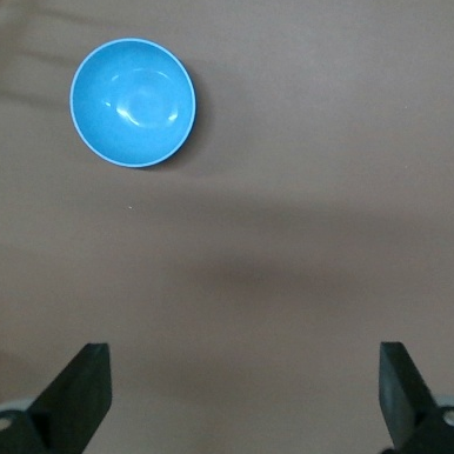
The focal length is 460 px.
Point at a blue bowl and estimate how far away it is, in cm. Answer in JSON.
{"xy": [132, 91], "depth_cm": 51.4}
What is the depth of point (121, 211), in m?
0.55
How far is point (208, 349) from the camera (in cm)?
56.3
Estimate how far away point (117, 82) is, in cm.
50.7
